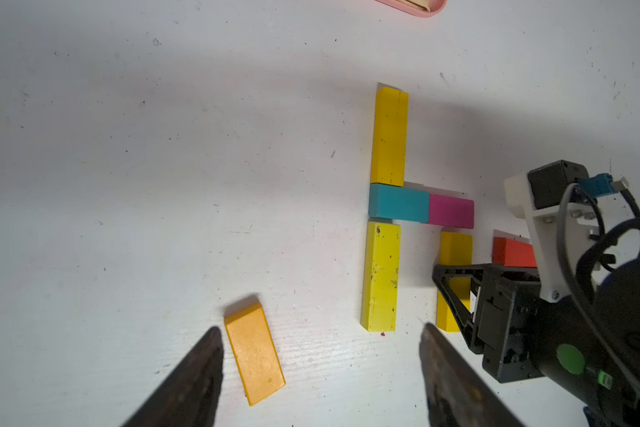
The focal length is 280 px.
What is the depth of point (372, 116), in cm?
28.3
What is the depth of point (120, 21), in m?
0.214
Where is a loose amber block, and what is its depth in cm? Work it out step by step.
Location: (255, 356)
Endpoints: (236, 359), (274, 348)
Apparent size = √((274 - 236)² + (359 - 348)²) = 40 px
Physical size ≈ 2.8 cm
Depth = focal length · physical size / apparent size = 280 · 2.8 / 40 = 19.6 cm
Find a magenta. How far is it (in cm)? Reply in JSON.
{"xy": [451, 212], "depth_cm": 28.7}
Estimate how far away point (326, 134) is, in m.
0.264
